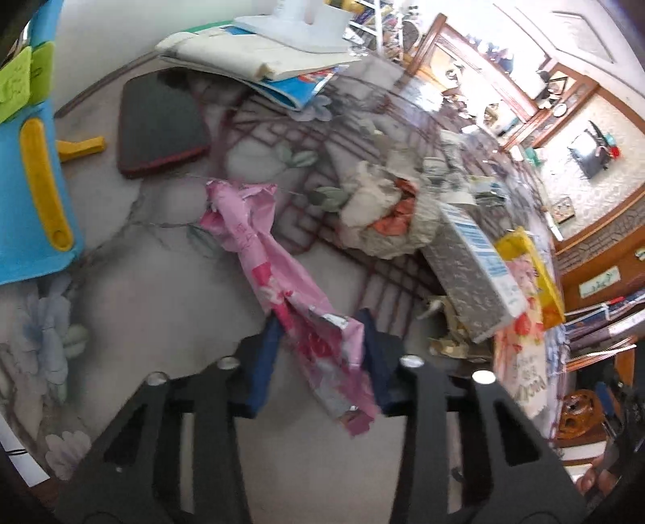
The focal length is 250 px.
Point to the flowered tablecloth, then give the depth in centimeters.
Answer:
(133, 282), 11.9 centimeters

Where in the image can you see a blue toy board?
(28, 161)

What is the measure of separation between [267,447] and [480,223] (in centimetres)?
32.9

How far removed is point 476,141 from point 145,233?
1.939ft

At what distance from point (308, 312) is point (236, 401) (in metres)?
0.05

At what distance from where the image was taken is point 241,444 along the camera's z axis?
0.10 m

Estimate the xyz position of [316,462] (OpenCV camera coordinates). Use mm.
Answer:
(-3, 128, 111)

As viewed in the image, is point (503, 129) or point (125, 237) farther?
point (503, 129)

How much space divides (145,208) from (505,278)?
0.872ft

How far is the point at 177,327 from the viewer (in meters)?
0.12

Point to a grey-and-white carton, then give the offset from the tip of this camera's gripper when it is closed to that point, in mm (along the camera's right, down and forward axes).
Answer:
[476,270], offset (111, -22, 21)

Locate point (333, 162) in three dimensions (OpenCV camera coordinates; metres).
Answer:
(0.011, -0.083, 0.218)

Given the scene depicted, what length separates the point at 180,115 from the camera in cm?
17.2

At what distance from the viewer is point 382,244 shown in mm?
163

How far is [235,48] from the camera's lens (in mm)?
217

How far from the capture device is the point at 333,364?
101mm

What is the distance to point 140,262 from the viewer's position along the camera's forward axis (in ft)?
0.41

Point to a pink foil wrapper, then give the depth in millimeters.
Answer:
(262, 241), 118 millimeters

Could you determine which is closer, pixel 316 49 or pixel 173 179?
pixel 173 179

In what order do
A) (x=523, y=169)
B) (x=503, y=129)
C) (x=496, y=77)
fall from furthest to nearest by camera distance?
(x=503, y=129)
(x=523, y=169)
(x=496, y=77)

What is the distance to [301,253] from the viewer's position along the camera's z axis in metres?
0.17

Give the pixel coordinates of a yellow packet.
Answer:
(547,285)
